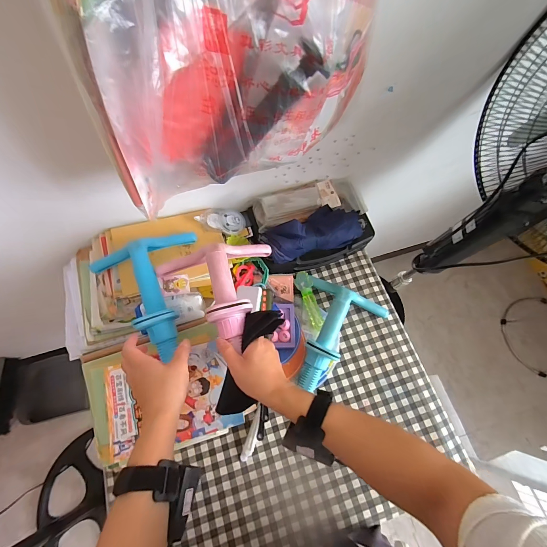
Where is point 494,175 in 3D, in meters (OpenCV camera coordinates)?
(0.455, -0.202, 0.588)

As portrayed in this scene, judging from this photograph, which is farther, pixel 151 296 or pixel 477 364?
pixel 477 364

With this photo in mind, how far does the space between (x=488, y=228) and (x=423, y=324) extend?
2.813ft

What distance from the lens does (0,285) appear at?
3.471 feet

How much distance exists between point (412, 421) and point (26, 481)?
1417 mm

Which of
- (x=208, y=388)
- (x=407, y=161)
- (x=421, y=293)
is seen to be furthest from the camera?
(x=421, y=293)

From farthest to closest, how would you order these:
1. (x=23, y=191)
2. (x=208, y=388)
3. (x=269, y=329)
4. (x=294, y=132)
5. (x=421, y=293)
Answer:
(x=421, y=293) > (x=23, y=191) > (x=208, y=388) > (x=269, y=329) > (x=294, y=132)

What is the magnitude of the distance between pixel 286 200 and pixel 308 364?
0.348 metres

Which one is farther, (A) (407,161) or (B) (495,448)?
(B) (495,448)

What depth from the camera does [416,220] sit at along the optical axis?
867 millimetres

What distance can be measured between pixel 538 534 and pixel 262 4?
0.500 m

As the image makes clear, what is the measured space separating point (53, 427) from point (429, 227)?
5.252 feet

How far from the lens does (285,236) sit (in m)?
0.581

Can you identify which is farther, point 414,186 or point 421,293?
point 421,293

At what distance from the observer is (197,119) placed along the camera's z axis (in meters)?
0.328

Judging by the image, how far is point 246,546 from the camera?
1.608 ft

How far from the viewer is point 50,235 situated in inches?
44.38

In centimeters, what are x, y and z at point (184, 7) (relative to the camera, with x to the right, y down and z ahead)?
(-7.7, -23.2, 25.0)

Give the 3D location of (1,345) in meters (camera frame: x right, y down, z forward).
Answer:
(-1.042, 0.274, 1.096)

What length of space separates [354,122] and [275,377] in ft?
1.601

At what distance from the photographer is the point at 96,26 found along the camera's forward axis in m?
0.201

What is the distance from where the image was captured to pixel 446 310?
135.9 cm

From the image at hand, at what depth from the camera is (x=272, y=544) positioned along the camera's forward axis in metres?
0.491
